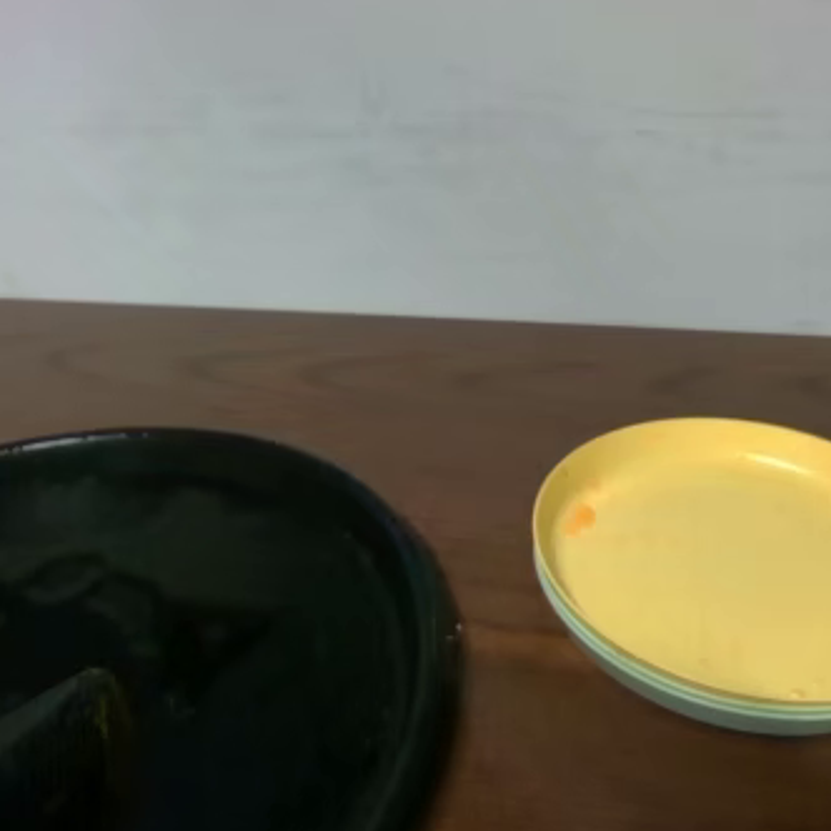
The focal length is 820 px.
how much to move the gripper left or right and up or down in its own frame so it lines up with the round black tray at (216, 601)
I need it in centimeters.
12.9 to the left and 14.7 down

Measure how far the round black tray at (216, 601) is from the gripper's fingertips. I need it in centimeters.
29.3

